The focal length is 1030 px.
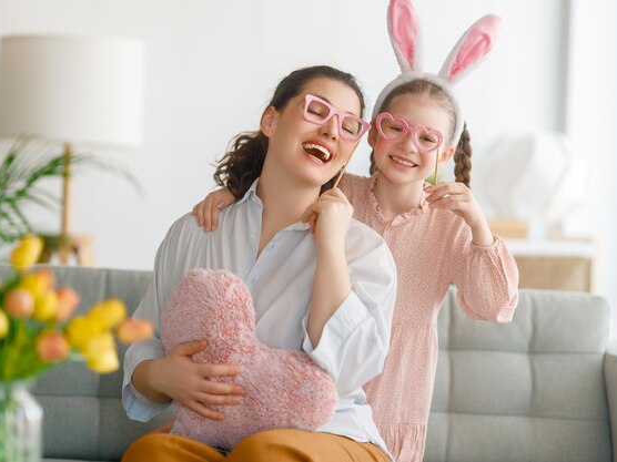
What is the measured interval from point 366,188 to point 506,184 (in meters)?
1.97

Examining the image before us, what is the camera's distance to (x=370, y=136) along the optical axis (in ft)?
6.52

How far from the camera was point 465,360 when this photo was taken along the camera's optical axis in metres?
2.29

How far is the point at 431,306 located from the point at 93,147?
2406 mm

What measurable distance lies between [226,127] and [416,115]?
7.57 ft

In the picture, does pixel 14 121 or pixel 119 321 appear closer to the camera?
pixel 119 321

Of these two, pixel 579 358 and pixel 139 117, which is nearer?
pixel 579 358

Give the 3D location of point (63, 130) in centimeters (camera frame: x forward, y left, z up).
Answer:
(367, 87, 36)

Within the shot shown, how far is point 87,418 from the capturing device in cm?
220

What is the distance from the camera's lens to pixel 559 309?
7.61 feet

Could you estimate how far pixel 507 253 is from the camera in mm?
1920

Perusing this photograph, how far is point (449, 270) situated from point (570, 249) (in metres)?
1.72

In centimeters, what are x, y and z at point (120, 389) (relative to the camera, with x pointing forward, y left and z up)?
(220, 40, -34)

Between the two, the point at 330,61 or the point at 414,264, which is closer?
the point at 414,264

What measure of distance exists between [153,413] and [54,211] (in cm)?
240

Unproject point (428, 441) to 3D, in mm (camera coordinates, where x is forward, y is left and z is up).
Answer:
(2235, -261, -456)

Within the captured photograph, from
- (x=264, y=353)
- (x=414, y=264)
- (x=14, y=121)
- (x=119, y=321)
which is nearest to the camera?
(x=119, y=321)

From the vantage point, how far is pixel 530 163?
3.83m

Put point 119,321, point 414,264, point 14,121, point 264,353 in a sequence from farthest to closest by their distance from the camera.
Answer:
1. point 14,121
2. point 414,264
3. point 264,353
4. point 119,321

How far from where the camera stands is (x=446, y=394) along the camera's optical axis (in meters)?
2.27

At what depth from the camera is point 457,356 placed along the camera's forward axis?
7.52ft

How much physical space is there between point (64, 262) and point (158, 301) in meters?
1.97

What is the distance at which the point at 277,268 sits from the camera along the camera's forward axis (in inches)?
70.3
